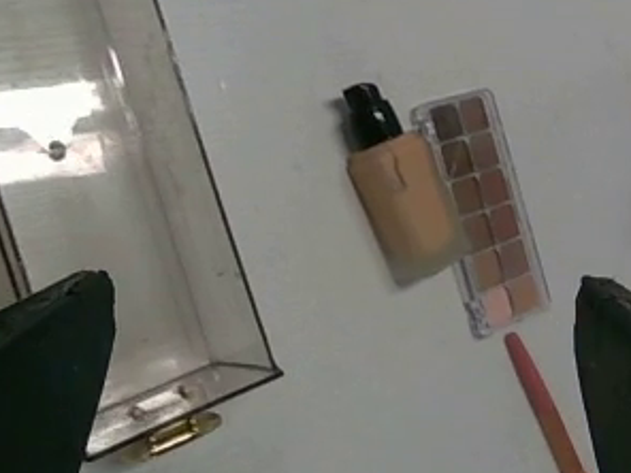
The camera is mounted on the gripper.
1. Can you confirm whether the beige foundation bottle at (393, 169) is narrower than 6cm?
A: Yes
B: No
A: Yes
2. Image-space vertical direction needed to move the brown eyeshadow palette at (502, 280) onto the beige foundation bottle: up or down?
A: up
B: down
A: up
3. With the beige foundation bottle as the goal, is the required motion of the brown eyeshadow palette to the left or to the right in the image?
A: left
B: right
A: left
